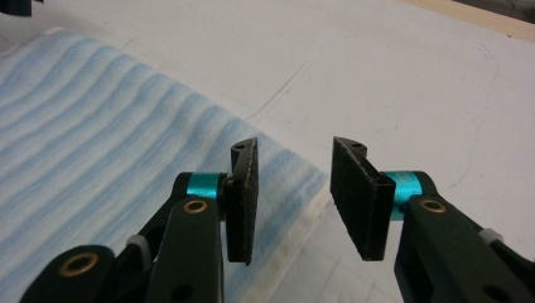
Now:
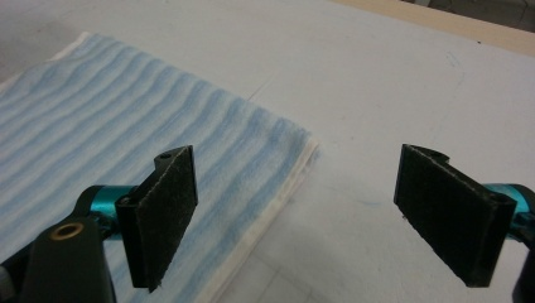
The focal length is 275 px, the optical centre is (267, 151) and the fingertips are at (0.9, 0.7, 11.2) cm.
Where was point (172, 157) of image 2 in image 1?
[247, 147]
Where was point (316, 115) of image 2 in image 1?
[356, 104]
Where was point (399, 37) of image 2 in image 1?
[430, 28]
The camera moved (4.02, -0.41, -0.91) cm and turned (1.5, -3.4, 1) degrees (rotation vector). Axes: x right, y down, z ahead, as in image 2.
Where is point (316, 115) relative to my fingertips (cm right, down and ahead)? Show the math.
Same point in image 1: (356, 104)
Lens distortion: small
With the camera's turn undone = (356, 104) rotated by (-1.5, 3.4, -1) degrees = (373, 109)
Shift in x = 373 - 316 = 57 px
Pixels from centre = 373 - 267 = 106 px
Depth = (focal length × move right - pixels from centre × move ahead) / shift = (275 × 4.02 - 106 × (-0.91)) / 57 = (1105.5 - (-96.46)) / 57 = 1201.96 / 57 = 21.1 cm
Right of the camera = (x - centre x) × depth / focal length = (316 - 267) × 21.1 / 275 = 3.8 cm
Down from the camera = (y - centre y) × depth / focal length = (115 - 151) × 21.1 / 275 = -2.8 cm
From the fingertips = (right, down, depth) - fingertips = (3.8, -2.8, 21.1) - (0.9, 0.7, 11.2) = (2.9, -3.5, 9.9) cm
Would closing now pinch that exact spot? no
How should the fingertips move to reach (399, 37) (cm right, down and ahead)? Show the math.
Same point in image 1: (430, 28)
Lens distortion: small
With the camera's turn undone = (430, 28) rotated by (-1.5, 3.4, -1) degrees = (449, 29)
Shift in x = 449 - 399 = 50 px
Pixels from centre = 449 - 267 = 182 px
Depth = (focal length × move right - pixels from centre × move ahead) / shift = (275 × 4.02 - 182 × (-0.91)) / 50 = (1105.5 - (-165.62)) / 50 = 1271.12 / 50 = 25.4 cm
Right of the camera = (x - centre x) × depth / focal length = (399 - 267) × 25.4 / 275 = 12.2 cm
Down from the camera = (y - centre y) × depth / focal length = (37 - 151) × 25.4 / 275 = -10.5 cm
From the fingertips = (right, down, depth) - fingertips = (12.2, -10.5, 25.4) - (0.9, 0.7, 11.2) = (11.3, -11.2, 14.2) cm
Would closing now pinch that exact spot? no
